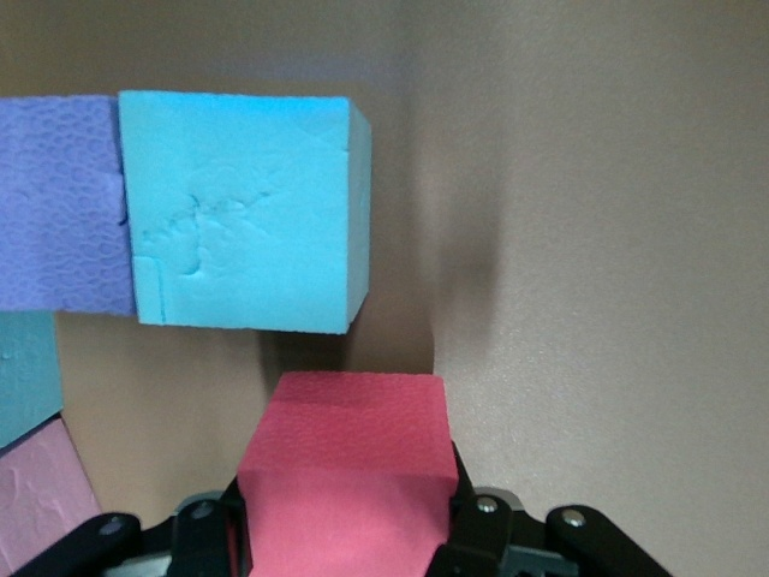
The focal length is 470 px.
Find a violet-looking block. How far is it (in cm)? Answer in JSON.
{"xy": [65, 249], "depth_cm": 12.5}
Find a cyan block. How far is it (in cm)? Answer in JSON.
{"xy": [249, 186], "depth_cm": 12.0}
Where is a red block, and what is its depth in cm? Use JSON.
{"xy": [349, 468], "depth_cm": 12.1}
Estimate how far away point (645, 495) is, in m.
0.195
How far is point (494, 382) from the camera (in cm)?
18.8
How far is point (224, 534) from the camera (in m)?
0.103
